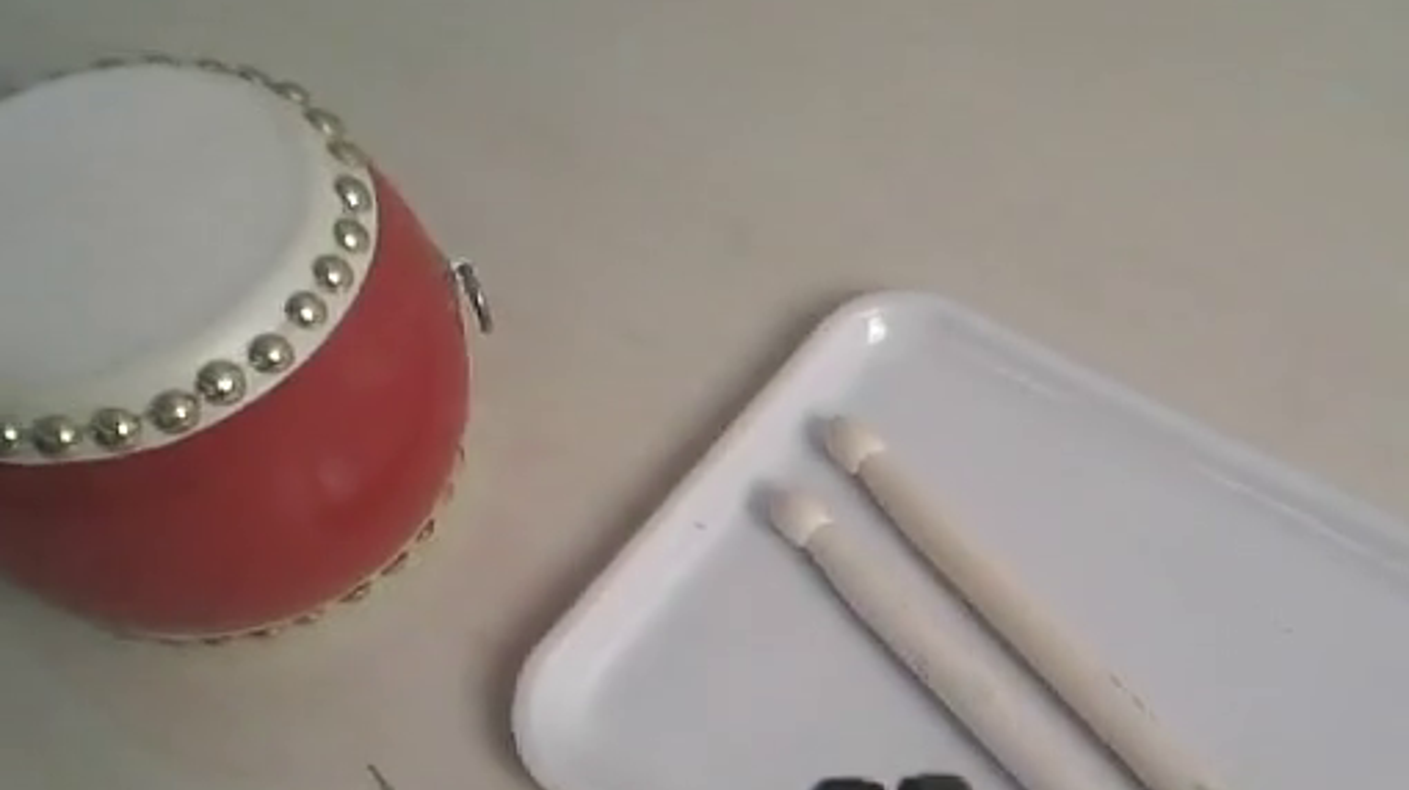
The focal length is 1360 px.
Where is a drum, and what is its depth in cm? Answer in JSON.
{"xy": [236, 341], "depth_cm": 30.7}
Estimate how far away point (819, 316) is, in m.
0.449
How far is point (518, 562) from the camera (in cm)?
39.5
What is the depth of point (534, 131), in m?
0.494
